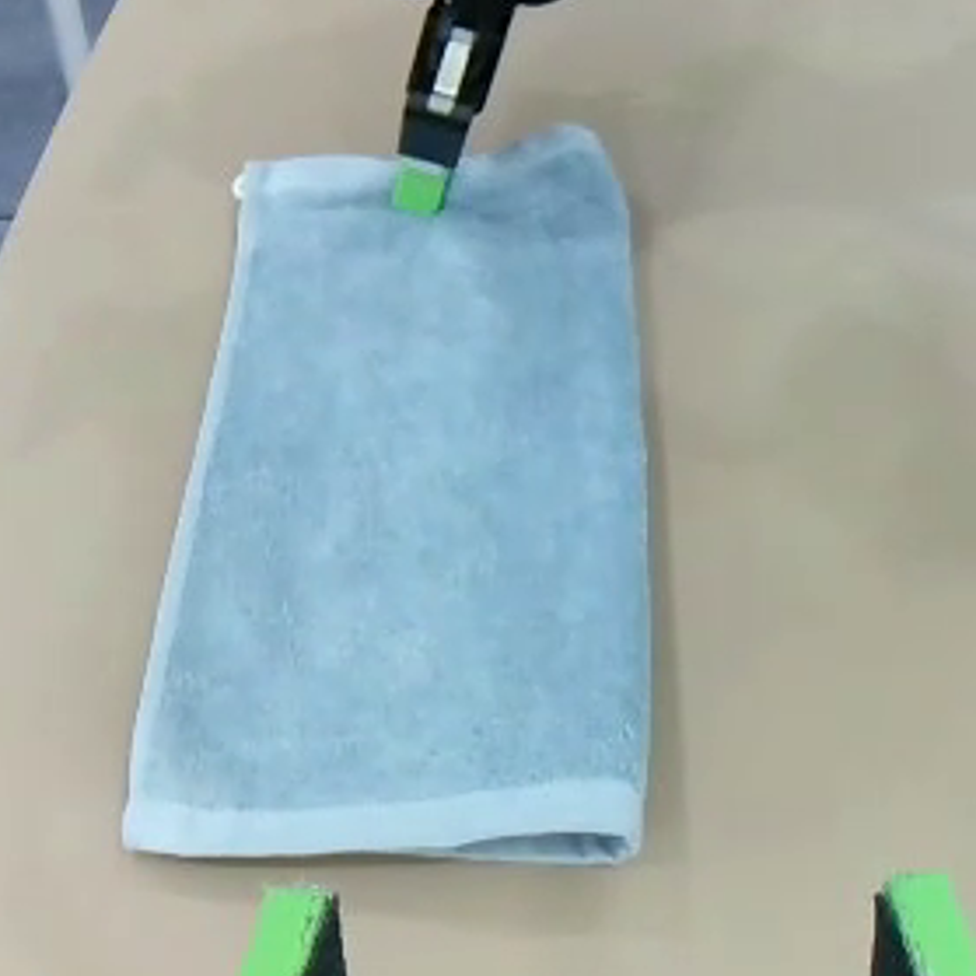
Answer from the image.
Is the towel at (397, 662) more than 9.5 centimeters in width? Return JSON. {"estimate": true}
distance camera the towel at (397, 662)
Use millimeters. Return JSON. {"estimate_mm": 442}
